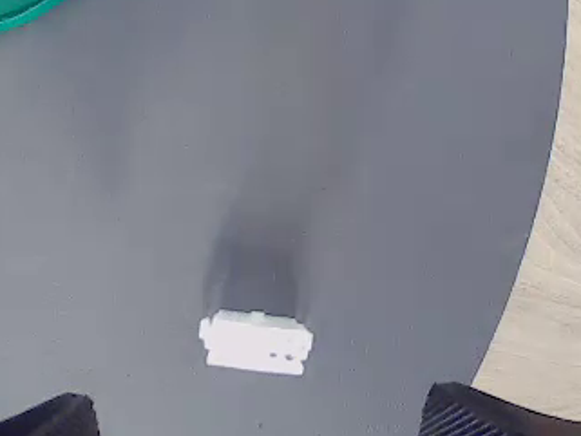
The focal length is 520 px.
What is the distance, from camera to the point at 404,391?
0.501 ft

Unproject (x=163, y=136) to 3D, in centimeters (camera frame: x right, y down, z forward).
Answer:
(-3.7, -2.3, 14.6)

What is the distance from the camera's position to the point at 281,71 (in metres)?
0.149

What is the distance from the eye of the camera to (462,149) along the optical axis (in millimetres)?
155

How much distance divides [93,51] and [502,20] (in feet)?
0.462

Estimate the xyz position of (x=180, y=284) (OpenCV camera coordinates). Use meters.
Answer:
(-0.032, 0.020, 0.146)

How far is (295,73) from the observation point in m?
0.150

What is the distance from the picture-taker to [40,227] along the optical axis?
141 millimetres

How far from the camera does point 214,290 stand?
14.7cm

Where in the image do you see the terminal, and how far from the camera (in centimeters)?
(261,341), 12.5 centimeters

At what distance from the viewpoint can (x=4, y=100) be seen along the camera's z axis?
0.459 ft

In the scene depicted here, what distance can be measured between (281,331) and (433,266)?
0.056m

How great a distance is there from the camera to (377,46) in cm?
15.2

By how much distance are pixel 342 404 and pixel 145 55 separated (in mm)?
125

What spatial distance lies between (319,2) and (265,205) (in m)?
0.065
